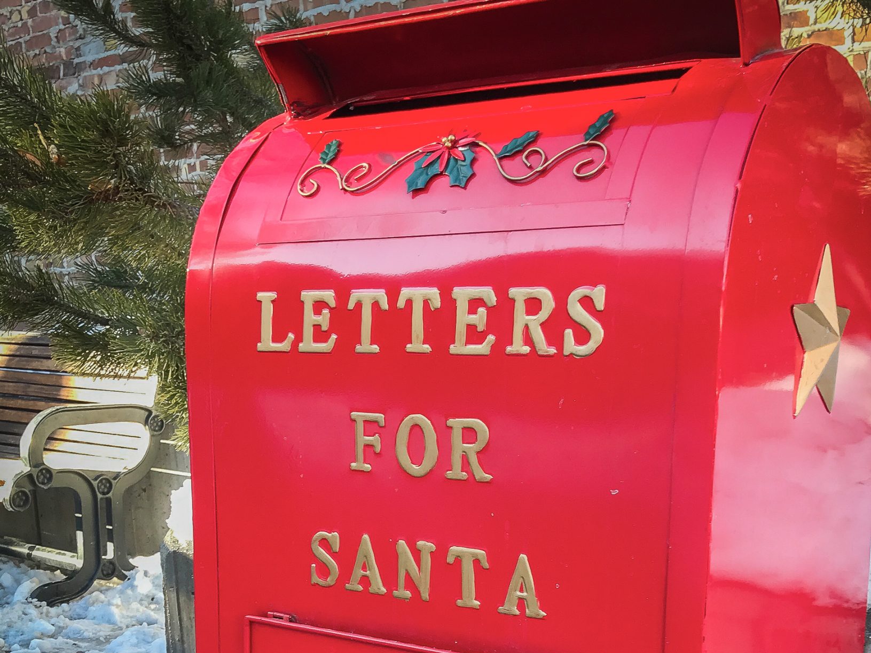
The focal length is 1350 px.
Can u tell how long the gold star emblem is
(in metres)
0.129 metres
